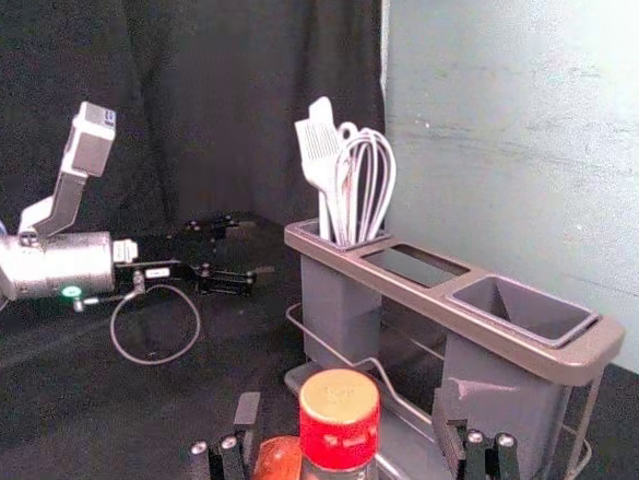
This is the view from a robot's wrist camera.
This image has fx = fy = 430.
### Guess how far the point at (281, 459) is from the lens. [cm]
~30.1 cm

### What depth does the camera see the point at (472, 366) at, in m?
~0.240 m

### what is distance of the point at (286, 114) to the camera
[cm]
~90.7 cm

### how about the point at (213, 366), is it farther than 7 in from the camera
yes

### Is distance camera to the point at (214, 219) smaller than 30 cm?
no

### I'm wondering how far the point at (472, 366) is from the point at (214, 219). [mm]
~325 mm

